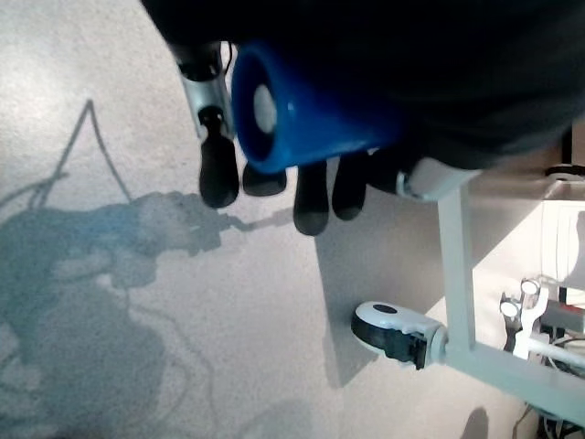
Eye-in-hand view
As seen in the photo, which lies farther from the camera: the spot at x=41, y=337 or the spot at x=199, y=120?
a) the spot at x=199, y=120
b) the spot at x=41, y=337
Answer:
b) the spot at x=41, y=337
Length of the straight line joining the spot at x=68, y=328 and the spot at x=199, y=120?
a) 11.5 inches
b) 3.3 inches
c) 6.2 inches
d) 21.5 inches
Answer:
a) 11.5 inches
Quick one: depth of the spot at x=68, y=328?
a) 7.4 inches
b) 11.2 inches
Answer:
b) 11.2 inches
What's the camera depth reading for the spot at x=249, y=345?
a) 15.7 inches
b) 27.9 inches
Answer:
a) 15.7 inches
Which object, the spot at x=239, y=395 or the spot at x=154, y=165, has more distance to the camera?
a) the spot at x=239, y=395
b) the spot at x=154, y=165
Answer:
a) the spot at x=239, y=395
Distance of the spot at x=154, y=165 relative to the spot at x=239, y=395?
a) 12.4 inches
b) 26.1 inches
Answer:
a) 12.4 inches
